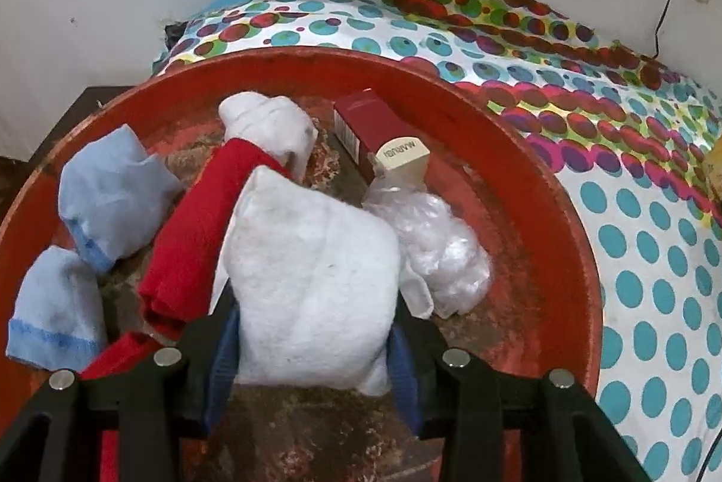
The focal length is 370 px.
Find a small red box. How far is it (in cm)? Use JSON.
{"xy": [383, 145], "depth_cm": 18.9}
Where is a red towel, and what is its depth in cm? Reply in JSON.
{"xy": [174, 289], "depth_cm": 12.1}
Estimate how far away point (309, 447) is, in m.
0.127
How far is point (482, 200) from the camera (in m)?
0.195
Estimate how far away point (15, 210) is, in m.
0.174
